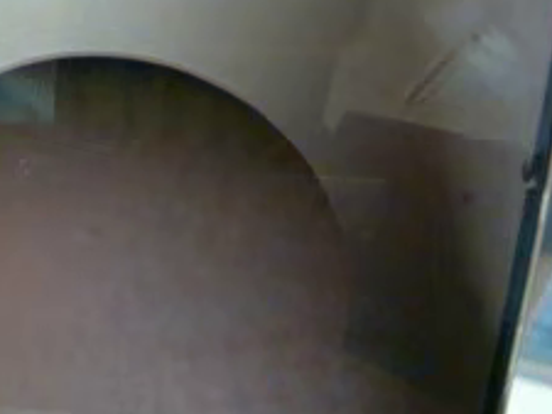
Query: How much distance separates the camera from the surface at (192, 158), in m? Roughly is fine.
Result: around 0.08m
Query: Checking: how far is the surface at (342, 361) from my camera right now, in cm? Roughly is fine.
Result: around 8cm
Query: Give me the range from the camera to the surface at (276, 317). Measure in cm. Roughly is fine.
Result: around 8cm
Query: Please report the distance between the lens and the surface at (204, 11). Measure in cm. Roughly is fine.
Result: around 7cm
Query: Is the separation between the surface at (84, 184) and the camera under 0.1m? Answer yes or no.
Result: yes
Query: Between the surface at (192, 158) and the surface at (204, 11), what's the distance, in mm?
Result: around 13mm
